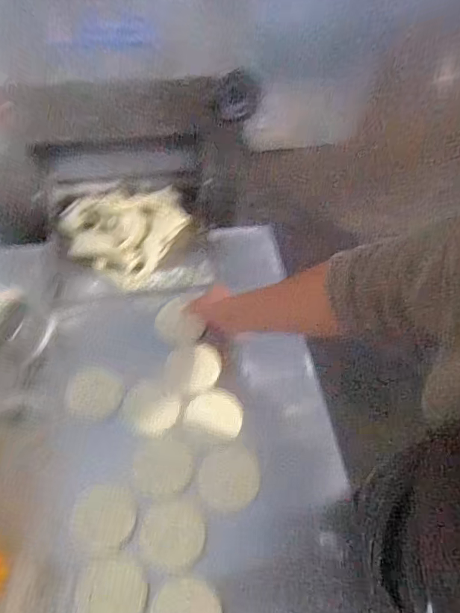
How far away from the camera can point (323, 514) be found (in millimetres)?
681

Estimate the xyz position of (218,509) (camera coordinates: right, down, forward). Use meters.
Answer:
(-0.018, 0.319, 0.679)

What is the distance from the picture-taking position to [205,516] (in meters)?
0.671

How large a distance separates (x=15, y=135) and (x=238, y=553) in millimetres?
910

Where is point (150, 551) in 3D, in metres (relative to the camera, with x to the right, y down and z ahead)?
(-0.116, 0.358, 0.625)

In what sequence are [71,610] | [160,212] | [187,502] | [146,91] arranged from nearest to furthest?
[71,610], [187,502], [146,91], [160,212]

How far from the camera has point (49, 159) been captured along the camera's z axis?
1.020 metres

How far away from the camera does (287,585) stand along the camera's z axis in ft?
2.070

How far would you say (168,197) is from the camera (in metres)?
1.012

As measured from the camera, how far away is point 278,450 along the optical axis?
0.732 m

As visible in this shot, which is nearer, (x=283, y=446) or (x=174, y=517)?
(x=174, y=517)

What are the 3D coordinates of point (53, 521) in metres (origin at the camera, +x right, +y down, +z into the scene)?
(-0.265, 0.323, 0.642)

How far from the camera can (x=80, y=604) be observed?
578 millimetres

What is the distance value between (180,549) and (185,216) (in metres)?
0.691

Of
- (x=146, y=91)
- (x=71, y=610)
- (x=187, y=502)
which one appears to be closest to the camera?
(x=71, y=610)

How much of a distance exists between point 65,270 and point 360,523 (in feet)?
2.275

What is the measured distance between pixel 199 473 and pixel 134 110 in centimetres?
70.8

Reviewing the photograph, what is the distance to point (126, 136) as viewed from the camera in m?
0.982

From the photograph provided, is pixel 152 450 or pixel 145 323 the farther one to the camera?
pixel 145 323

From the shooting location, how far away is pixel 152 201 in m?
0.971

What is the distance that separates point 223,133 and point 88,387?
62.0 cm

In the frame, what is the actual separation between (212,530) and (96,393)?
0.319 m

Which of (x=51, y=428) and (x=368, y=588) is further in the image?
(x=51, y=428)
